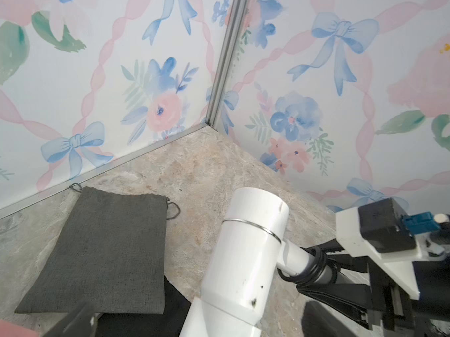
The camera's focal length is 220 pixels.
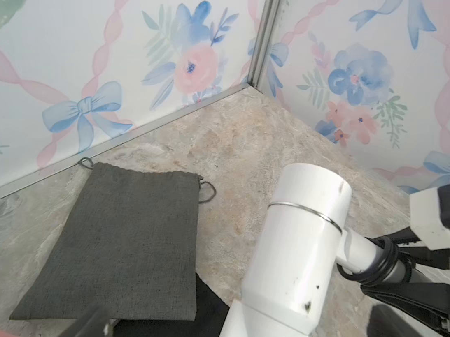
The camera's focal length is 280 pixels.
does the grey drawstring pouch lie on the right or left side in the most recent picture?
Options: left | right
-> left
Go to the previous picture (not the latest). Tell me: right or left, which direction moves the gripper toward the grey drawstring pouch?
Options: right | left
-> left
